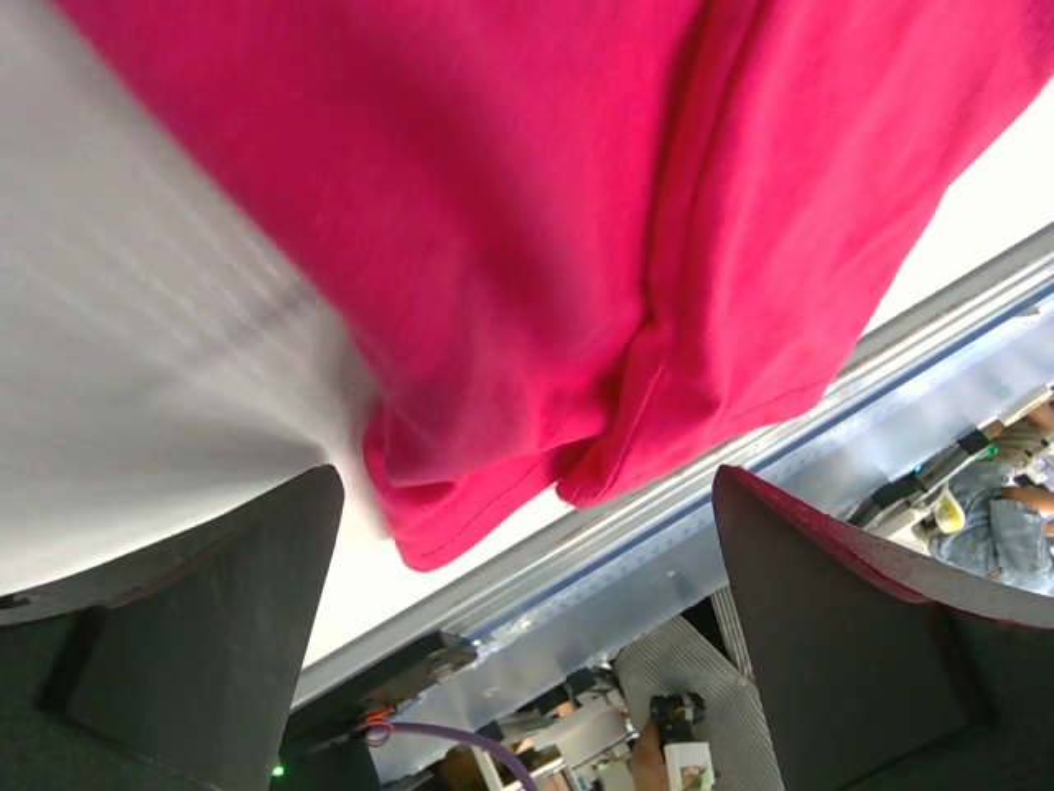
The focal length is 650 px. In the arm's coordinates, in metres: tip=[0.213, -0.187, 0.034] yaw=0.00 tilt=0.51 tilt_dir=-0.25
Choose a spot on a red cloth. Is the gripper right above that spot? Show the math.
Red cloth: at (605, 231)
Where the gripper would land: (509, 457)
Offset right in the image ≈ 0.027 m
Offset up in the image ≈ 0.050 m
Image right, in the arm's axes = (cos(yaw), sin(yaw)) = (cos(0.00), sin(0.00)) = (1.000, 0.000)
Image up, in the arm's axes = (-sin(yaw), cos(yaw)) = (0.000, 1.000)
Move = offset right · image right + offset up · image up = 0.027 · (1.000, 0.000) + 0.050 · (0.000, 1.000) = (0.027, 0.050) m
New position = tip + move = (0.213, -0.187) + (0.027, 0.050) = (0.240, -0.137) m
Distance to move = √(0.027² + 0.050²) = 0.057 m
Lined up (within 0.02 m)? 0.057 ≥ 0.02, so no
